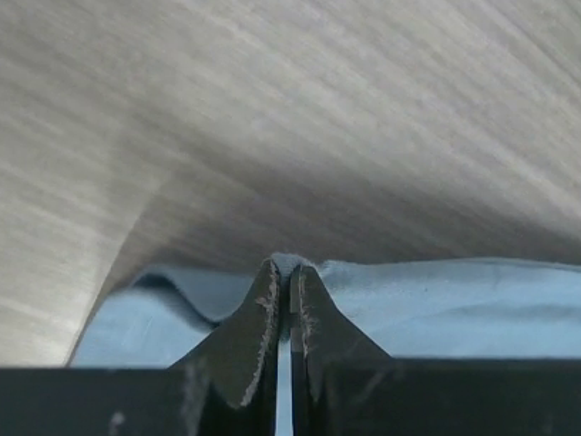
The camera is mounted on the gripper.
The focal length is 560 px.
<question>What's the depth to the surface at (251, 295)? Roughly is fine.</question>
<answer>12 centimeters</answer>
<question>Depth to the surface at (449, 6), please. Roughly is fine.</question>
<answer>22 centimeters</answer>
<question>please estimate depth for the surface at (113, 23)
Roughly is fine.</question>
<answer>18 centimeters</answer>
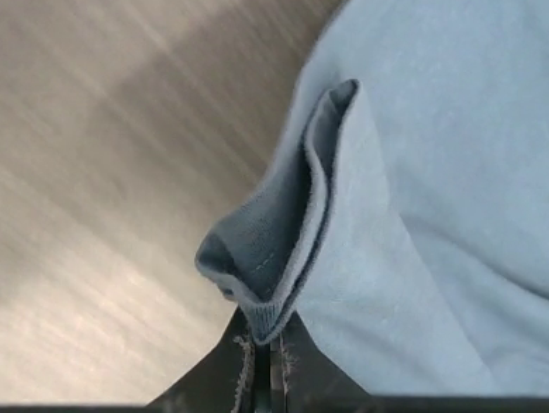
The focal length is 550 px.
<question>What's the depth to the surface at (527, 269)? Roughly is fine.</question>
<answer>35 centimeters</answer>
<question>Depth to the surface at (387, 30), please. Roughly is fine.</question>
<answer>26 centimeters</answer>
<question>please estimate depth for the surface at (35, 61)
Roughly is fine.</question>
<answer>20 centimeters</answer>
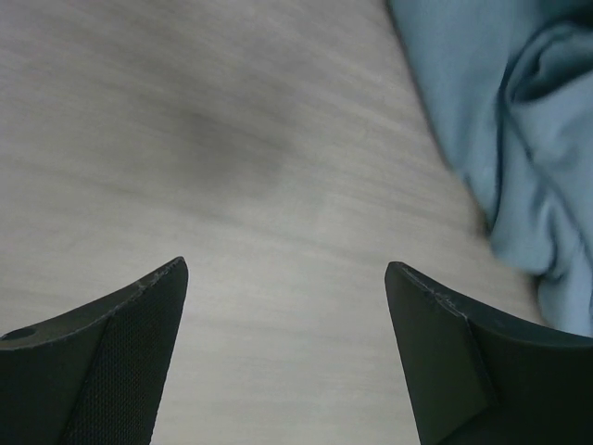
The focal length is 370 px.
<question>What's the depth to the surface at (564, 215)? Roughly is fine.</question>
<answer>24 centimeters</answer>
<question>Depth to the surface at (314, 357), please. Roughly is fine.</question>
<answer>26 centimeters</answer>
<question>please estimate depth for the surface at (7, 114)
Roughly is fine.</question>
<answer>15 centimeters</answer>
